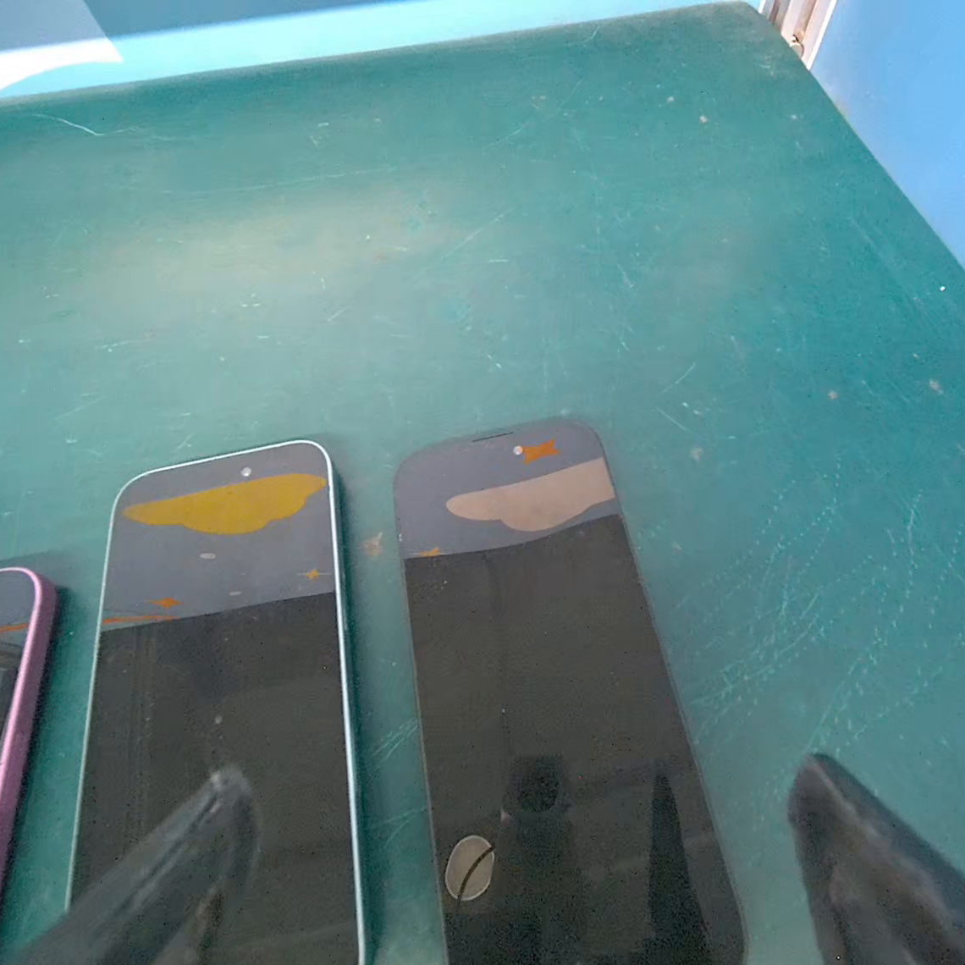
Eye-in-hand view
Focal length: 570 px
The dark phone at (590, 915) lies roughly 7.0 cm from the fingertips.
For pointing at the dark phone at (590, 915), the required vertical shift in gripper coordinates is down.
